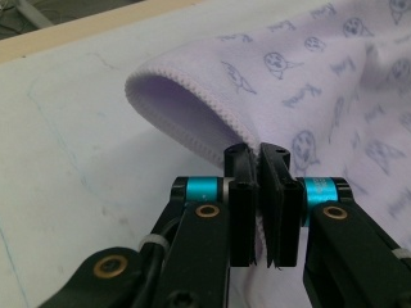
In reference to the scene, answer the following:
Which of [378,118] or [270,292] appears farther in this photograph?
[378,118]

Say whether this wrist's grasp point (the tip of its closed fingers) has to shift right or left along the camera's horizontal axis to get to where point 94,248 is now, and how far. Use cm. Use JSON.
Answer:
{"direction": "left", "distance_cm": 8.4}

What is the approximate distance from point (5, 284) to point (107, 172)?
8.2cm

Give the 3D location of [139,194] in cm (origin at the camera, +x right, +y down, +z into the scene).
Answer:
(-4.4, 2.7, 19.2)

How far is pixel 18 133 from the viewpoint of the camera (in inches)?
8.83

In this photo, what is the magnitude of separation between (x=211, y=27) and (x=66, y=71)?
16.3cm

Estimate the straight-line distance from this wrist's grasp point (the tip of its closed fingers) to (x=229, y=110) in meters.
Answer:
0.03

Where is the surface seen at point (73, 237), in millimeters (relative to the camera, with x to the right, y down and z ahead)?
(-79, 51, 174)

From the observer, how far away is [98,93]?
253 millimetres

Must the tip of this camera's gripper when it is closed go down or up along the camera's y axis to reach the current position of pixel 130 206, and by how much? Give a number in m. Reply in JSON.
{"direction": "down", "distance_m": 0.027}

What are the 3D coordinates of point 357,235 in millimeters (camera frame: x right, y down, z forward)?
(35, 19, 61)

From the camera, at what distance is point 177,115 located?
0.543ft

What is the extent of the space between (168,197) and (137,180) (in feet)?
0.09

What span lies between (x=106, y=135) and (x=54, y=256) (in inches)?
3.66

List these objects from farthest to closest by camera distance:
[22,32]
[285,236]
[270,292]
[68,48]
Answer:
[22,32], [68,48], [270,292], [285,236]

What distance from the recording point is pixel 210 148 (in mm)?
168

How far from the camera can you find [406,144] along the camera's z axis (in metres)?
0.21

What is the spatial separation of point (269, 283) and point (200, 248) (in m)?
0.12

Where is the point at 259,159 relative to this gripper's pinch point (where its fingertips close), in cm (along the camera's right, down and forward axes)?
(0.3, -0.5, 0.1)

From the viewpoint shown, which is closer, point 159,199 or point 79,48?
point 159,199

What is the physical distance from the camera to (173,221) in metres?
0.08

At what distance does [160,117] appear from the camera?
0.17 m

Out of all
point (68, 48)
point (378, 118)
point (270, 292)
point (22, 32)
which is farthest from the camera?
point (22, 32)

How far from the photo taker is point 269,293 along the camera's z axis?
15.2cm

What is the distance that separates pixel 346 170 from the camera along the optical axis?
0.638ft

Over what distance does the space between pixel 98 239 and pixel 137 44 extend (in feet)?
0.69
